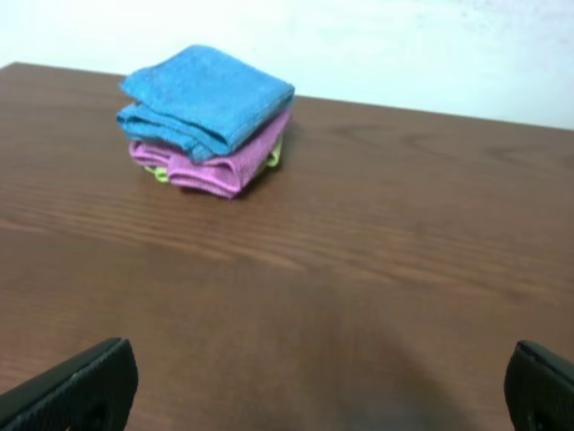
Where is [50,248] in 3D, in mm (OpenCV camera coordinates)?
(-192, 27, 343)

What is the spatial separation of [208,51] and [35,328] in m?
0.313

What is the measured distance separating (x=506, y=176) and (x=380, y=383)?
1.037ft

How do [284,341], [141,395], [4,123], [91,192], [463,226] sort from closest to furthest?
1. [141,395]
2. [284,341]
3. [463,226]
4. [91,192]
5. [4,123]

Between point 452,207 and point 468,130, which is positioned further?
point 468,130

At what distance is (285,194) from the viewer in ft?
1.343

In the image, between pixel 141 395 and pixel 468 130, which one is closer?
pixel 141 395

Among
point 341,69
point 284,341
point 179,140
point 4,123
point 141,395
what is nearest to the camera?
point 141,395

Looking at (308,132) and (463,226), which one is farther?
(308,132)

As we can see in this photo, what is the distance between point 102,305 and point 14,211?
155mm

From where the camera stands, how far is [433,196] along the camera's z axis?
1.359 feet

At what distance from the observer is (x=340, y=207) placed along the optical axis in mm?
396

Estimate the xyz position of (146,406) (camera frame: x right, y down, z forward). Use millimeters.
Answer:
(-82, 112, 241)

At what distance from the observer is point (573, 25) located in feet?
1.630

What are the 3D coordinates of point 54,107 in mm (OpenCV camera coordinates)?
(-302, -140, 548)

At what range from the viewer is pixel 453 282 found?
1.051 ft

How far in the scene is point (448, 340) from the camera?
277 millimetres

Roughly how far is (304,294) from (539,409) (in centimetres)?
23.4

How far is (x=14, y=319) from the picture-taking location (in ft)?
0.945

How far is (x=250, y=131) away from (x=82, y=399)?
31.4 centimetres

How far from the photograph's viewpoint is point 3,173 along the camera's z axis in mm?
426

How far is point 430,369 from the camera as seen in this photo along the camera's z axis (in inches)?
10.21

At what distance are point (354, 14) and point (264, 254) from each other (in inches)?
15.29
